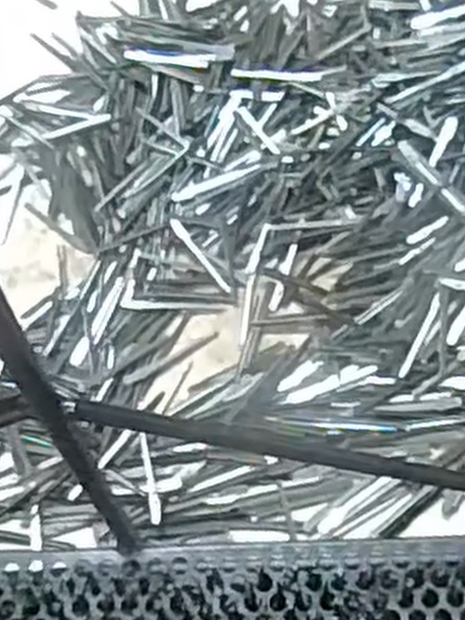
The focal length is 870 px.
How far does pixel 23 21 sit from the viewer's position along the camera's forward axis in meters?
0.76

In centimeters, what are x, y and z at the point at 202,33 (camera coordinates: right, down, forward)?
(-2.4, -22.6, 70.8)

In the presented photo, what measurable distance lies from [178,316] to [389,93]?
21.5 centimetres

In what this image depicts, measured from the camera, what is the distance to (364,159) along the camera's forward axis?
595mm

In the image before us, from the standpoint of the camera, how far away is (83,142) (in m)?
0.68

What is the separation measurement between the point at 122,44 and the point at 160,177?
15.4 centimetres

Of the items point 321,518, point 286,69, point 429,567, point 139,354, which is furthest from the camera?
point 286,69

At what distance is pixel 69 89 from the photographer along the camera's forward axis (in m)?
0.71

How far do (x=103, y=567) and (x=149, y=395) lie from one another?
0.15m

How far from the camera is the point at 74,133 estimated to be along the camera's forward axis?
2.237ft

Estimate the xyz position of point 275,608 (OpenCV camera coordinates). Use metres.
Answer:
(0.021, 0.140, 0.412)

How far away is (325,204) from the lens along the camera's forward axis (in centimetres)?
60.2

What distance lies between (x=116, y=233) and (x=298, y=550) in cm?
28.5

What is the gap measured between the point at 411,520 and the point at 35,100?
1.458 ft

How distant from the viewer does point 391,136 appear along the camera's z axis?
598 millimetres

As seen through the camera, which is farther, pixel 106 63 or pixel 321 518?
pixel 106 63

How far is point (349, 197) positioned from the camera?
59.8 centimetres

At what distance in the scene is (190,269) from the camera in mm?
603

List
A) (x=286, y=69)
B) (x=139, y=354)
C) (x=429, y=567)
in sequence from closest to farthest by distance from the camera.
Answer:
(x=429, y=567) < (x=139, y=354) < (x=286, y=69)

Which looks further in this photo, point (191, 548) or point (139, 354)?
point (139, 354)

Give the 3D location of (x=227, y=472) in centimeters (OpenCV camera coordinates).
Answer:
(-0.3, 9.5, 51.7)

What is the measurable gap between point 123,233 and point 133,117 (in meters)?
0.11
